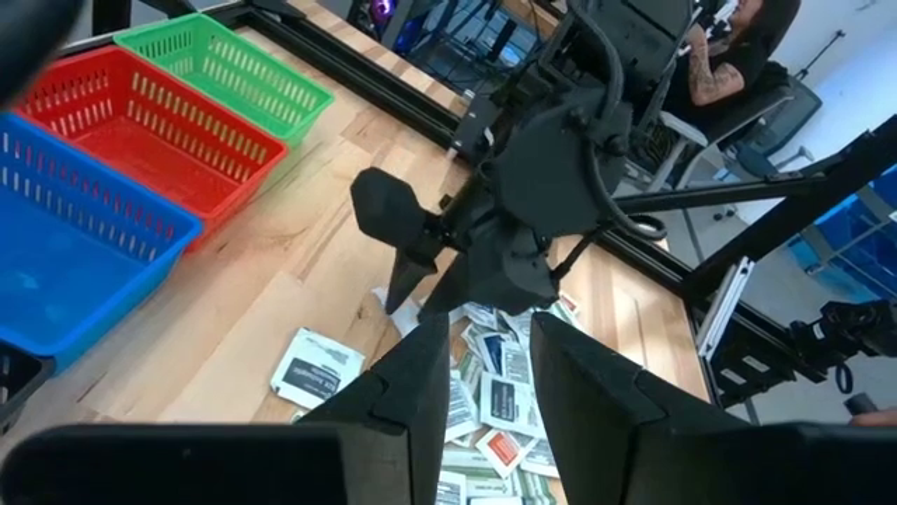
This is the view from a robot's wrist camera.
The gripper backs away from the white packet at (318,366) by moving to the right.
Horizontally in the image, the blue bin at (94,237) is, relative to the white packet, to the left.
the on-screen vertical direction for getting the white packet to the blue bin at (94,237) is up
